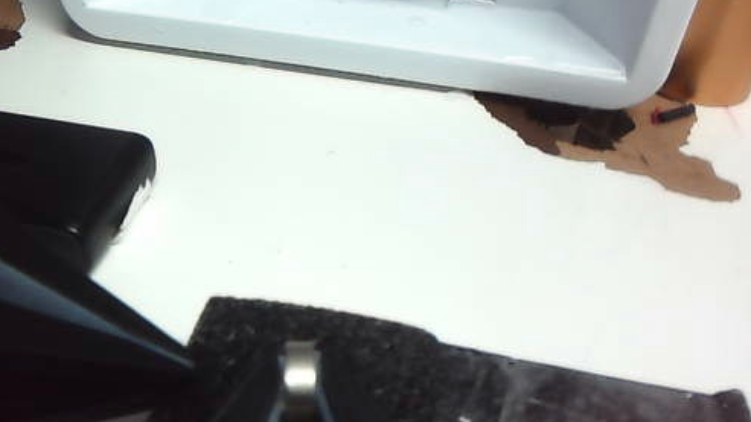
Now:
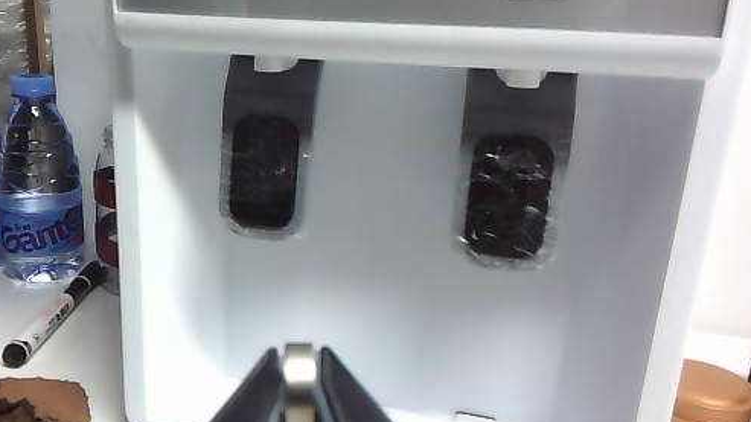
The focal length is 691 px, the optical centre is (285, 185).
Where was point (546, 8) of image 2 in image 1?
out of view
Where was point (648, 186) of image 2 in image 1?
out of view
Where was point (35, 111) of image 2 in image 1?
out of view
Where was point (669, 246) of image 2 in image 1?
out of view
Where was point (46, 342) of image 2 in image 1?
out of view
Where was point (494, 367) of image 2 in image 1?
out of view
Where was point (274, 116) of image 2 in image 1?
out of view
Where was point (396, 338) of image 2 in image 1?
out of view
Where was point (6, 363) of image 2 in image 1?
out of view
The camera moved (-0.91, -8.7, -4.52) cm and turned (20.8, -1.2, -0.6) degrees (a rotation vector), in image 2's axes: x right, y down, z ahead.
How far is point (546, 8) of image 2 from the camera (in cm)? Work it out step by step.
Match in image 1: out of view, so can't triangulate
Depth by eye ≈ 23.5 cm
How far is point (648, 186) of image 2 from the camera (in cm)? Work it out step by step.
Match in image 1: out of view, so can't triangulate
Depth by eye ≈ 26.6 cm
